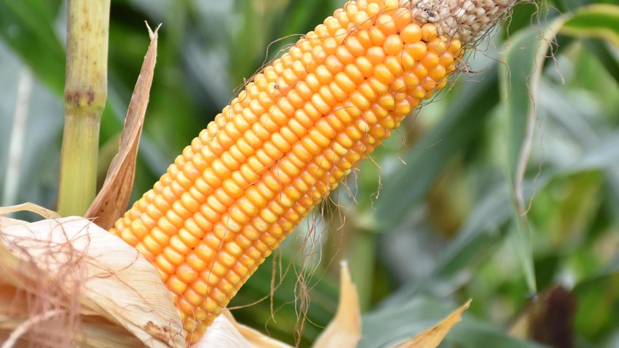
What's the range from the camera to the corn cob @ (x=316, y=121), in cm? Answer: Maybe 33.4 centimeters.
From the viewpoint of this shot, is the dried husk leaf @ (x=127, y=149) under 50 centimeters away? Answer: yep
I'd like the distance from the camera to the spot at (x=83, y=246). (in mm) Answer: About 321 millimeters.
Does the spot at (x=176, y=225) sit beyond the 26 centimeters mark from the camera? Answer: yep
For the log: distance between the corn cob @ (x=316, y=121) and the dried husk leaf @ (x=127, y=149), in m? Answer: Straight line: 0.070 meters.
